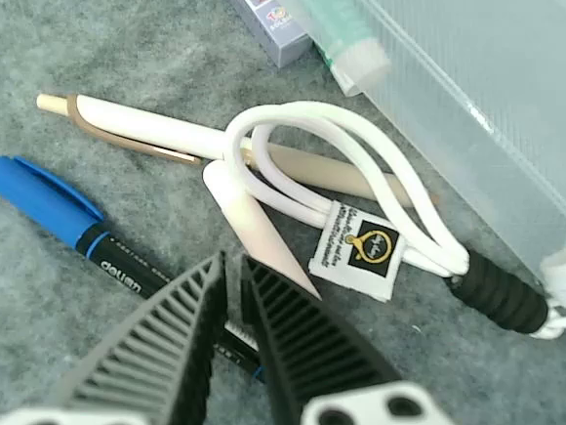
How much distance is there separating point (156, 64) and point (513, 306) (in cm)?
15.3

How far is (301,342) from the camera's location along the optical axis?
0.313 ft

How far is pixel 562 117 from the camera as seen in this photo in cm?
15.1

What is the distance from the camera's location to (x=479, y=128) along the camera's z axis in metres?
0.149

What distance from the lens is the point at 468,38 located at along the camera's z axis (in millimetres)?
154

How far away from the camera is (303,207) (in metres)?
0.155

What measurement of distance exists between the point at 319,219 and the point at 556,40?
4.07 inches

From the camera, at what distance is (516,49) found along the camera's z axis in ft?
0.508

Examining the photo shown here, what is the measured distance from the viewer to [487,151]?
0.496 feet

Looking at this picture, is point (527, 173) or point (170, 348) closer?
point (170, 348)

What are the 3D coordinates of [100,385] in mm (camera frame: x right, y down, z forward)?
(-34, 32, 82)

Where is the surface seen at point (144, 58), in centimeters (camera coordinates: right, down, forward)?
(-5.3, -5.9, 16.8)

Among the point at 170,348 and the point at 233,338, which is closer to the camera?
the point at 170,348

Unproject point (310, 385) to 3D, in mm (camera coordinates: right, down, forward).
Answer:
(5, 33, 84)

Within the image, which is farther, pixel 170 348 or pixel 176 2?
pixel 176 2

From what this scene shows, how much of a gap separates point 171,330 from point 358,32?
0.386 ft

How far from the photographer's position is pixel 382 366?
8.7cm

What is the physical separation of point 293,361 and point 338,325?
0.60 inches

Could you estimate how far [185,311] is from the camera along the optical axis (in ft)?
0.346

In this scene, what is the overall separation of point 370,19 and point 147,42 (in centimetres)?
8.4
